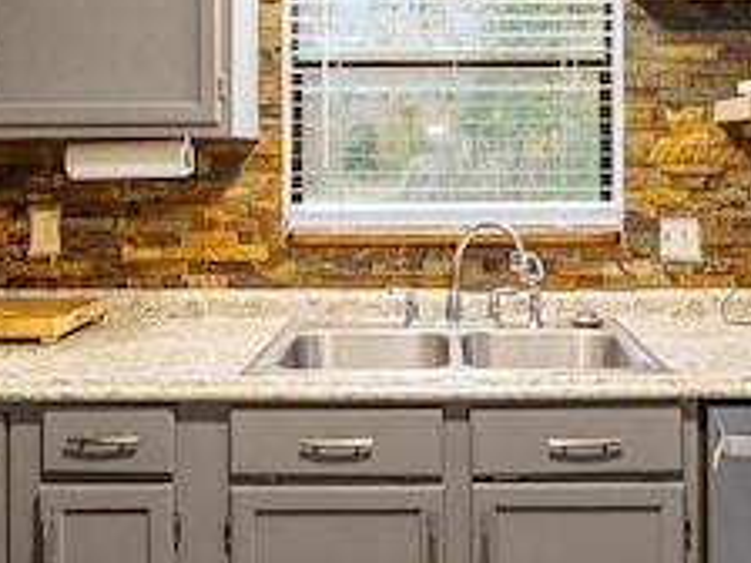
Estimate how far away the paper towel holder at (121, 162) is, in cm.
260.2
